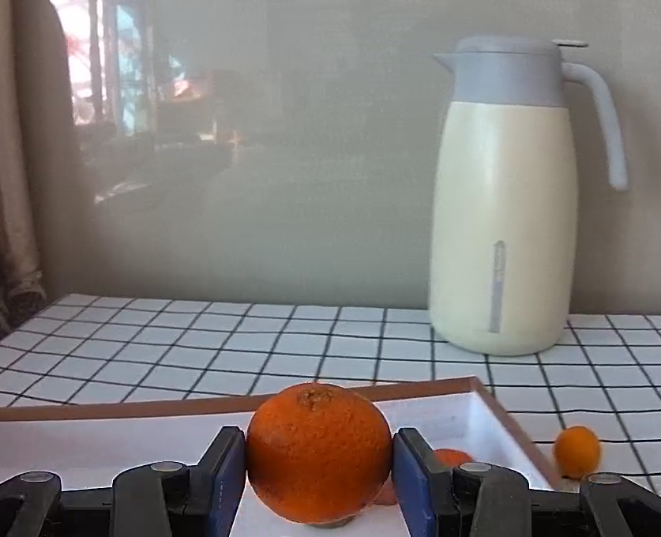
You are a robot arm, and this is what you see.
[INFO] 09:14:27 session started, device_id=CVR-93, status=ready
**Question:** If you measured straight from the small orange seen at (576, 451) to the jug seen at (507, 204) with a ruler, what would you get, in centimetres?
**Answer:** 21.5cm

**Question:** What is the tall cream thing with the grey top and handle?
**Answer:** It is a jug, like an insulated one for hot drinks.

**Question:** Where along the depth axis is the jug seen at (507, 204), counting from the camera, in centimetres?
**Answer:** 46.9cm

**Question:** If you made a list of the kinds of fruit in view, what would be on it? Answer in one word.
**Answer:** Oranges

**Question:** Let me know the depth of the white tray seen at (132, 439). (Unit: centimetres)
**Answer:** 34.5cm

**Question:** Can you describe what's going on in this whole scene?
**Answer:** A gripper is holding a large orange in front of a shallow white tray with a brown rim. The tray sits on a white surface with a dark grid pattern, with a cream and grey jug behind it and a small orange fruit to the right. A shiny grey panel in the background reflects some bright light.

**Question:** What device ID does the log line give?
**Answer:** The device ID is CVR-93.

